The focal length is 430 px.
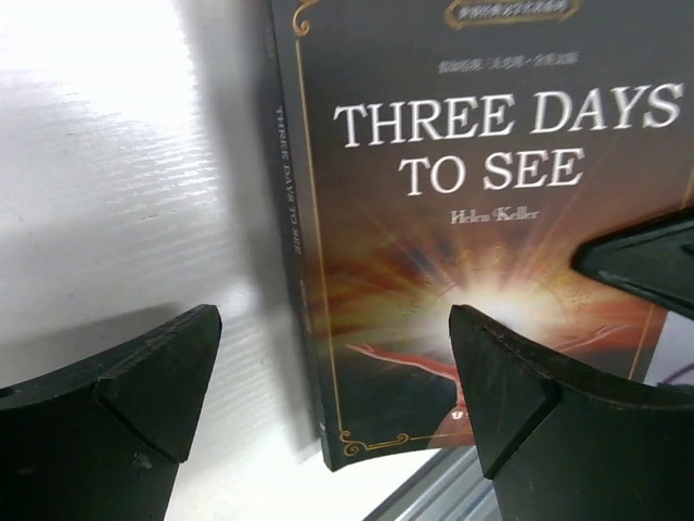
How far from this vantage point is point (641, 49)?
0.128 meters

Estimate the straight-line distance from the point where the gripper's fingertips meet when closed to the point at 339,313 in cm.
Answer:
1.3

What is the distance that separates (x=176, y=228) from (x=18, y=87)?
0.056 meters

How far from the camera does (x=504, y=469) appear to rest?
0.099 meters

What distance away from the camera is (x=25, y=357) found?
0.412 ft

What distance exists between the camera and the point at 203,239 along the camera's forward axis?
15.4 cm

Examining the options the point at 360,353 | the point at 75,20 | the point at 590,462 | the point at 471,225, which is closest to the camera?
the point at 590,462

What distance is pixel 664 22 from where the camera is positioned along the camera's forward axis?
12.6 centimetres

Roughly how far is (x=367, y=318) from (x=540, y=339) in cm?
7.4

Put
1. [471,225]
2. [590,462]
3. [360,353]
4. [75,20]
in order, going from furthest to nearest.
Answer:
[360,353], [471,225], [75,20], [590,462]

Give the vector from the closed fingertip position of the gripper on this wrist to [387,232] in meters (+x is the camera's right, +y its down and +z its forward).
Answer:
(0.019, -0.028, 0.000)

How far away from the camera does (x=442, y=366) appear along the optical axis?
0.590ft

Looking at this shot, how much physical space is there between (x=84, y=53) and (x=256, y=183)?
0.066m

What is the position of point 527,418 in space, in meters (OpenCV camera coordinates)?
(0.036, 0.031, 0.086)

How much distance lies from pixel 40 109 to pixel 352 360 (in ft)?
0.434

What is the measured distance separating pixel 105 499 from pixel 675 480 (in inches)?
3.73

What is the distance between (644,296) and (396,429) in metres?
0.116

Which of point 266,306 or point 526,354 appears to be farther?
point 266,306

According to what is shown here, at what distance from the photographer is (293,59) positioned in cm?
12.3

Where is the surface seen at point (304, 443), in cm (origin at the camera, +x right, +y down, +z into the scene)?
(-2.3, 8.8, 21.0)

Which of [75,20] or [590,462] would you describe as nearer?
[590,462]

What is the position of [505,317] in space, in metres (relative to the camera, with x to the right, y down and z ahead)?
(0.063, 0.020, 0.170)

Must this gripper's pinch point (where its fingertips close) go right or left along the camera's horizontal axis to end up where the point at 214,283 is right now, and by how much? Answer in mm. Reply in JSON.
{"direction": "left", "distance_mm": 46}

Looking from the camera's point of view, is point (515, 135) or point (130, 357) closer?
point (130, 357)

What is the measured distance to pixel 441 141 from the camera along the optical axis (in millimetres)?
136

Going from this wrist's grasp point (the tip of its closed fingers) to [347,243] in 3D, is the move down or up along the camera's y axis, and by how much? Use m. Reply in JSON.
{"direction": "up", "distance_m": 0.024}

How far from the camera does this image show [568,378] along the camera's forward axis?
0.080 metres
